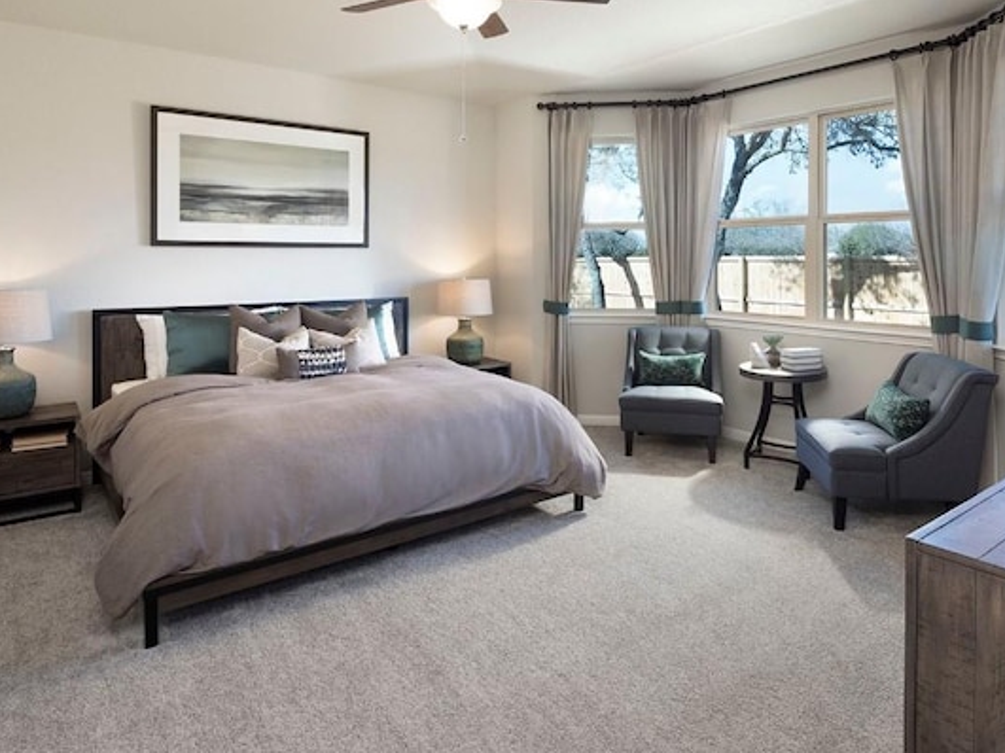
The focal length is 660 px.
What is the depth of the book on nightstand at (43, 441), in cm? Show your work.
Edges: (11, 444), (68, 437)
Real size ≈ 31.3 cm
Size in pixels = √((68 - 11)² + (444 - 437)²) = 57 px
Distance = focal length · real size / size in pixels = 660 · 31.3 / 57 = 362.4 cm
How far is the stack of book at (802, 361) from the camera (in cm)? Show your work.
Edges: (779, 360), (824, 359)
Real size ≈ 30.4 cm
Size in pixels = √((824 - 779)² + (360 - 359)²) = 45 px
Distance = focal length · real size / size in pixels = 660 · 30.4 / 45 = 445.9 cm
